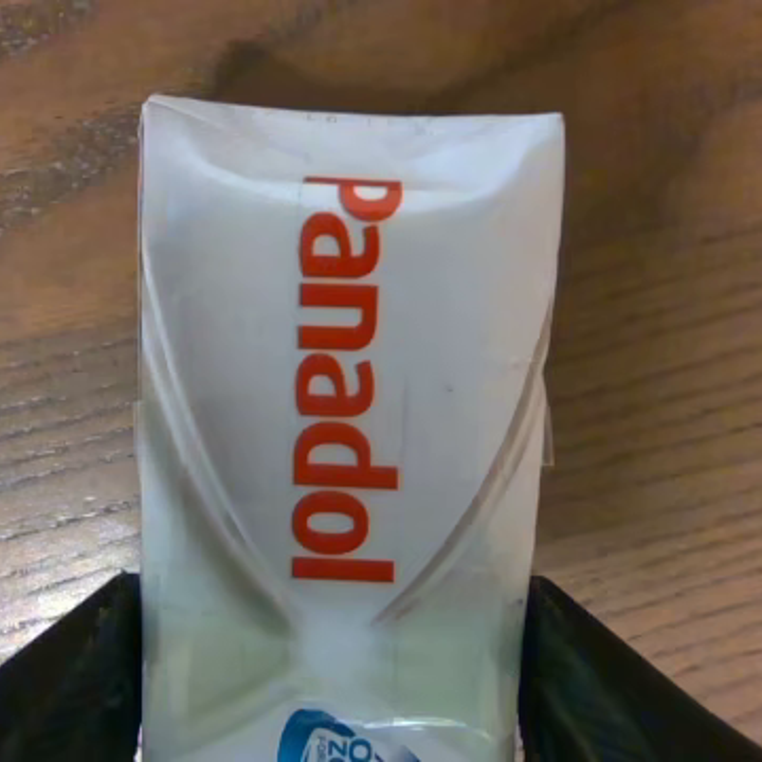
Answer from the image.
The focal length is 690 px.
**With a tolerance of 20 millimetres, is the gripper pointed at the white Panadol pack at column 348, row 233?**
No

